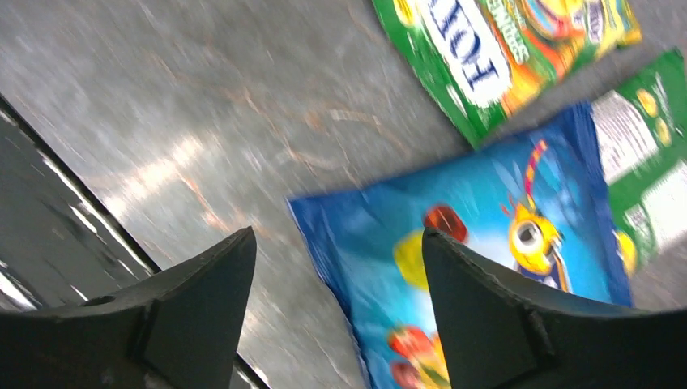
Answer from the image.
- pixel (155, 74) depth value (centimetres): 22
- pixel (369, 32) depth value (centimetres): 24
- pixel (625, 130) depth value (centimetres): 24
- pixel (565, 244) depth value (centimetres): 21
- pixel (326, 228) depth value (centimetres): 21
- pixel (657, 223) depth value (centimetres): 25
